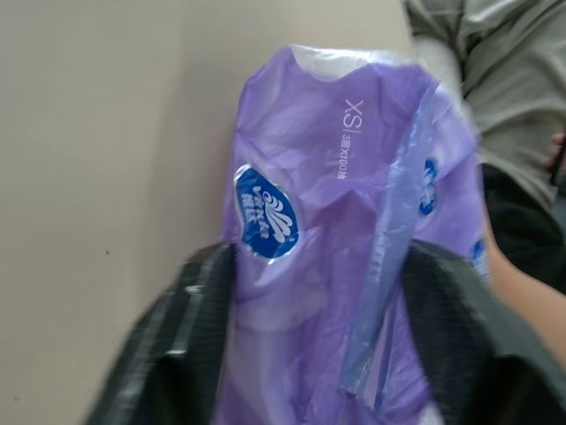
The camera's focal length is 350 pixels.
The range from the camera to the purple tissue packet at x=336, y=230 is 0.107 m.
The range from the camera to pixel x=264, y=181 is 0.110 m.
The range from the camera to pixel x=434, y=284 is 0.081 m.
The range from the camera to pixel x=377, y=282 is 0.090 m.
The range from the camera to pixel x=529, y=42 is 0.520 m.
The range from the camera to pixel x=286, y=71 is 0.114 m.
